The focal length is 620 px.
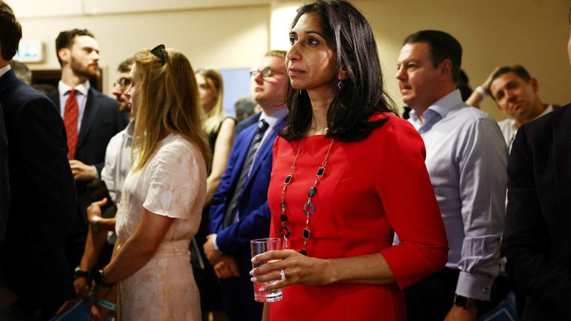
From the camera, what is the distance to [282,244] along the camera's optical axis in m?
1.67

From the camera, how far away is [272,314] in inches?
66.6

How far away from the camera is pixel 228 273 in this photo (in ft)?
9.02

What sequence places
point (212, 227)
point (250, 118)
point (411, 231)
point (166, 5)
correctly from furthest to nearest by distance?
point (166, 5) → point (250, 118) → point (212, 227) → point (411, 231)

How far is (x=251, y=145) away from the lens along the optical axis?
9.74ft

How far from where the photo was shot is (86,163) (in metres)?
3.61

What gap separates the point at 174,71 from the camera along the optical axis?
2297 mm

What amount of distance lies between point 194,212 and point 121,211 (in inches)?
10.9

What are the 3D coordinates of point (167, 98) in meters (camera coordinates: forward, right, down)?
(2.26, -0.43, -0.23)

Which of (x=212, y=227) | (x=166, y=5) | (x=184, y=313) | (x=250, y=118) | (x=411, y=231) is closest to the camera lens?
(x=411, y=231)

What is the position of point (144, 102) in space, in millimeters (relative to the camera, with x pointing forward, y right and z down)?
(2268, -515, -211)

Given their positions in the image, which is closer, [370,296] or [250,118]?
[370,296]

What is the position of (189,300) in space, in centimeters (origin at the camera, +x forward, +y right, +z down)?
(216, -34, 49)

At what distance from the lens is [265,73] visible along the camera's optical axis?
3025mm

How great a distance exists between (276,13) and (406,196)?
5.04 m

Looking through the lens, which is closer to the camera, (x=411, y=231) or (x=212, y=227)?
(x=411, y=231)

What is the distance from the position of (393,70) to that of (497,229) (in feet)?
11.8

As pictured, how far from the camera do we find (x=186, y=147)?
2172 millimetres

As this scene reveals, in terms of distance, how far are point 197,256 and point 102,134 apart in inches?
49.5

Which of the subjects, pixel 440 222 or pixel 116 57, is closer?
pixel 440 222

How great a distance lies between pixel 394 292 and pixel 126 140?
1.79m

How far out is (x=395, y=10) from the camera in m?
5.75

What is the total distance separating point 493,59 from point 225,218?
374 centimetres
